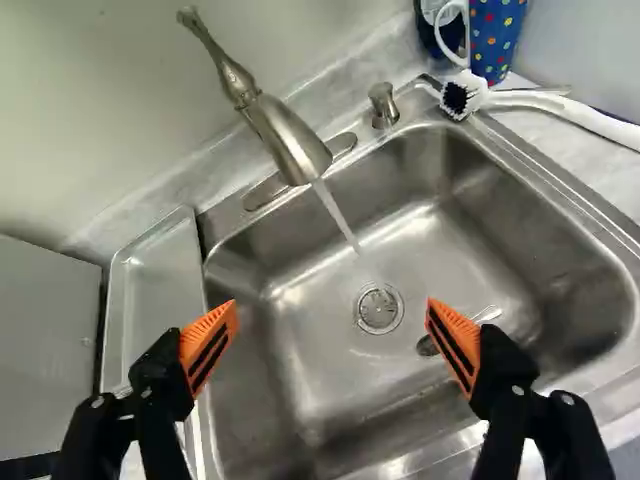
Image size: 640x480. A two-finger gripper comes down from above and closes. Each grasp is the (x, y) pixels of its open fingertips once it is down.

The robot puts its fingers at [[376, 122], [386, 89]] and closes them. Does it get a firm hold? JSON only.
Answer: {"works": true}

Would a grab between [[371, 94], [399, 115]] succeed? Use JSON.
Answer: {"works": true}

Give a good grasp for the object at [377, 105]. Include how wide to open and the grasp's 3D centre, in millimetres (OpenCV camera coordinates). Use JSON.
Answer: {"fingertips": [[366, 111], [400, 100]], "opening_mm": 62, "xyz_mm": [96, -256, 425]}

